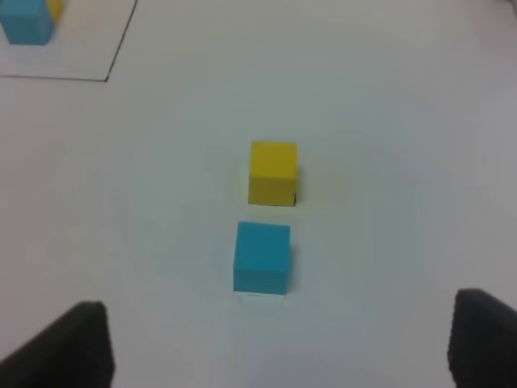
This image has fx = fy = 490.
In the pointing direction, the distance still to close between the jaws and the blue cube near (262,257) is 22 cm.
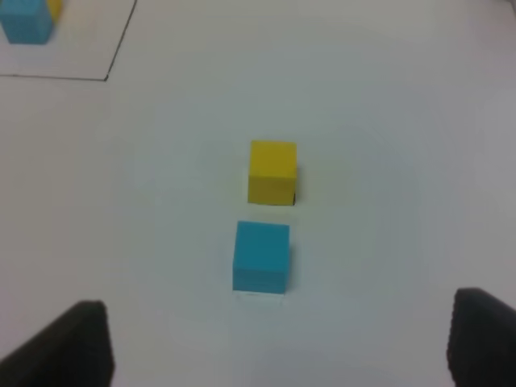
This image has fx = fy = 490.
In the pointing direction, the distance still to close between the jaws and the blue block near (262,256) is 22 cm.
